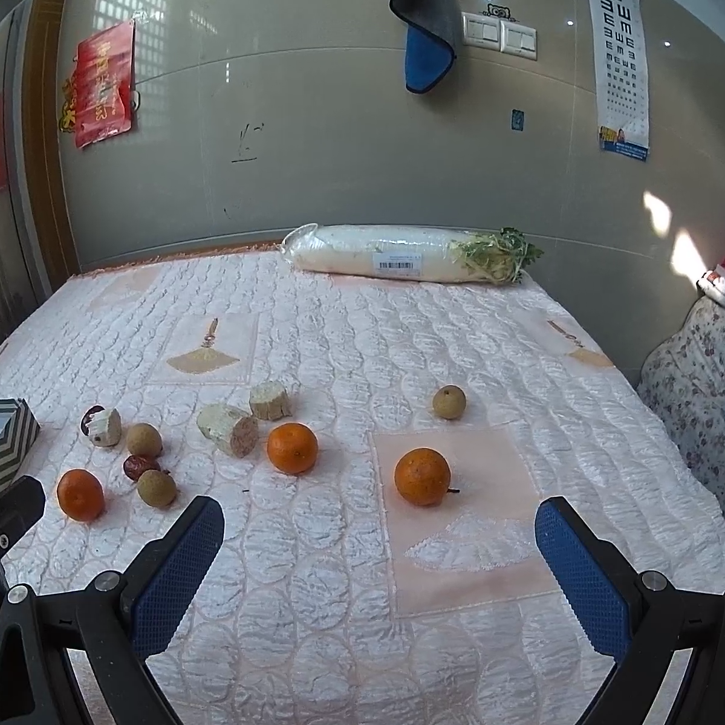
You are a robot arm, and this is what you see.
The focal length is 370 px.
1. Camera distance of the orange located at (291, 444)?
I'd say 0.219 m.
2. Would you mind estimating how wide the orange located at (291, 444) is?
I'd put it at 0.032 m.
